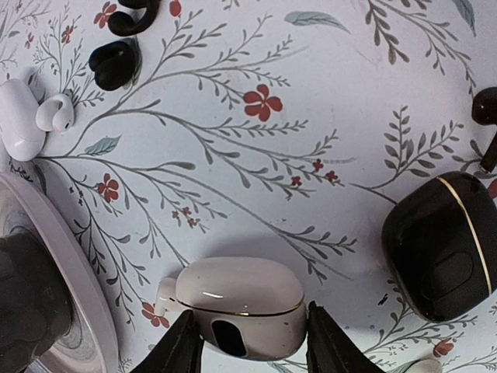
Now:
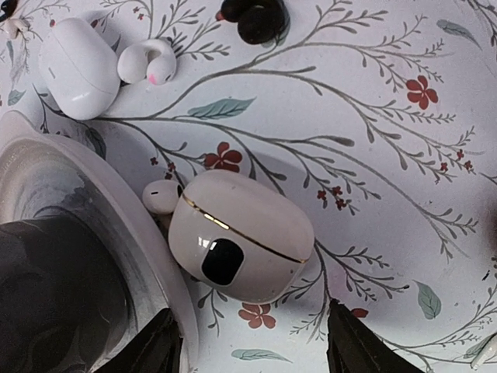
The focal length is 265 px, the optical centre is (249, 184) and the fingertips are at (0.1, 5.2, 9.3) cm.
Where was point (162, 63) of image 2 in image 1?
[60, 115]
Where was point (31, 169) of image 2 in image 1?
[3, 198]
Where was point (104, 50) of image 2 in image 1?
[29, 107]
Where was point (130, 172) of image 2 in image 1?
[60, 198]
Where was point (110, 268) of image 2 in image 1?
[53, 273]
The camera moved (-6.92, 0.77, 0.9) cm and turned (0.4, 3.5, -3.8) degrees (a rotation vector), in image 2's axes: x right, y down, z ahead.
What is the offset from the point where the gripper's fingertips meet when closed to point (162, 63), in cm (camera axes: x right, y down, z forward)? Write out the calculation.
In image 1: (60, 115)
Lens distortion: too large to triangulate
Depth by eye: about 10.0 cm
Right of the camera: about -3.7 cm
Down from the camera: about -5.1 cm
From the fingertips = (right, down, depth) - fingertips = (-3.7, -5.1, 10.0) - (0.1, 5.2, 9.3) = (-3.8, -10.3, 0.7) cm
Between the fingers? no
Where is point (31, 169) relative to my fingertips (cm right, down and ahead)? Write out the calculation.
In image 1: (3, 198)
Lens distortion: too large to triangulate
Depth by eye: about 12.6 cm
Right of the camera: about -13.6 cm
Down from the camera: about -0.9 cm
From the fingertips = (right, down, depth) - fingertips = (-13.6, -0.9, 12.6) - (0.1, 5.2, 9.3) = (-13.7, -6.1, 3.3) cm
Between the fingers? no
